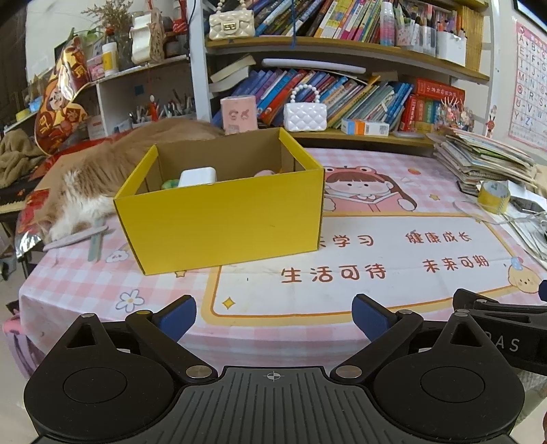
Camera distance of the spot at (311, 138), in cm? About 71.8 cm.
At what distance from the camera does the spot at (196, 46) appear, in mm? About 530 mm.
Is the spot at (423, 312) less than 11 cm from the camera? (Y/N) N.
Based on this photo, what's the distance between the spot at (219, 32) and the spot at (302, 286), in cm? About 67.4 cm.
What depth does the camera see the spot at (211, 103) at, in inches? About 26.7 in.
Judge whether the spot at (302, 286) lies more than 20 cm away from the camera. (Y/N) Y.
